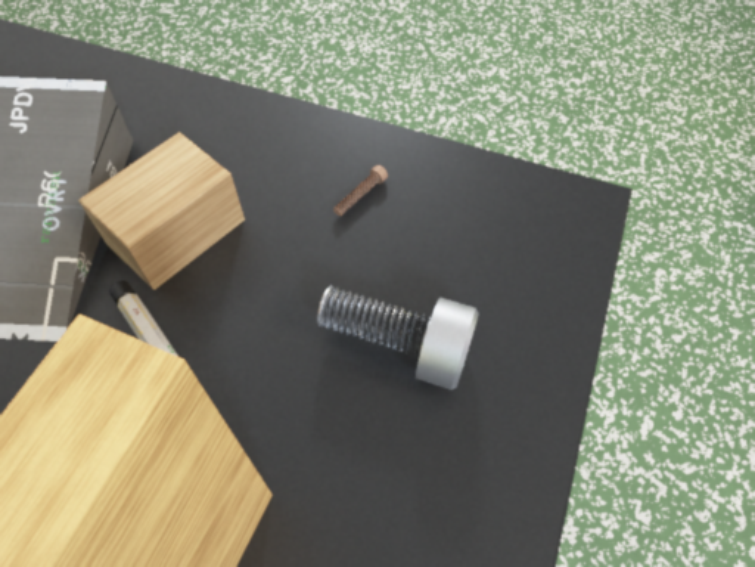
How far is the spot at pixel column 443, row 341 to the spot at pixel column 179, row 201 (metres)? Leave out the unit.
0.142
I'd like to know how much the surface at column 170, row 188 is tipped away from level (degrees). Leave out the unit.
0
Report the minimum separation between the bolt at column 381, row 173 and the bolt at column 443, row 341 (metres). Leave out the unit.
0.056
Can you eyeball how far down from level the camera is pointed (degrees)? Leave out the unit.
59
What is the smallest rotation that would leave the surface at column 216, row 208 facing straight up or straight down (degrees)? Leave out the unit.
90
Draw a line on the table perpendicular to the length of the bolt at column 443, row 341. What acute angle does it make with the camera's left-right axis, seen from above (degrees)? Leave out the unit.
71
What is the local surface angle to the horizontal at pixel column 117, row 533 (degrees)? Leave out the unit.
90
